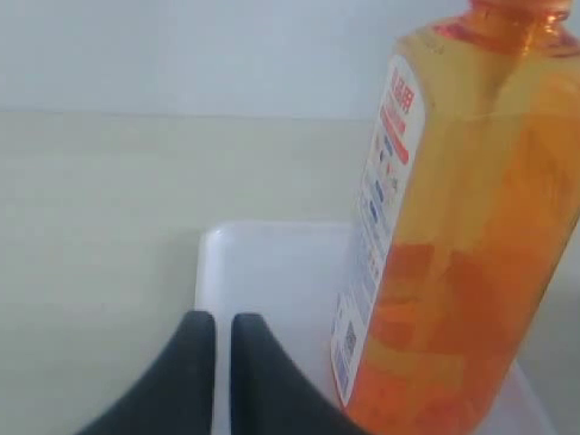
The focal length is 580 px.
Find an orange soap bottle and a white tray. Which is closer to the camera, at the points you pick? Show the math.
Orange soap bottle: at (473, 223), depth ~ 24.8 cm
White tray: at (264, 269), depth ~ 46.1 cm
Comparison: 24.8 < 46.1
Closer to the camera: orange soap bottle
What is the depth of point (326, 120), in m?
0.711
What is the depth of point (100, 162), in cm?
61.0
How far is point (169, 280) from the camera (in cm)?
44.8
